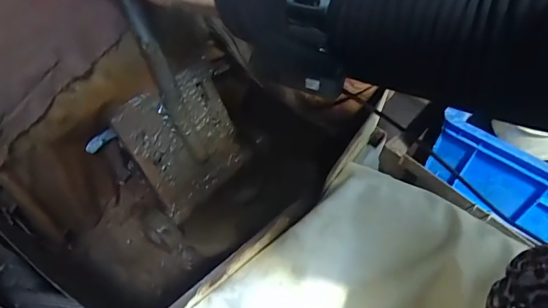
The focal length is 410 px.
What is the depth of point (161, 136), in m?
0.55
